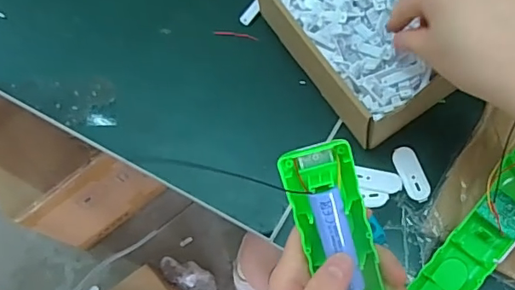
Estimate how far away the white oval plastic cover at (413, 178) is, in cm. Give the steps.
Opposite edges: (399, 147), (423, 202)
Physical size ≈ 5.1 cm
Apparent size = sqrt((423 - 399)^2 + (202 - 147)^2) = 60 px
Focal length ≈ 500 px
Distance from the camera = focal length * physical size / apparent size = 500 * 5.1 / 60 = 42.5 cm
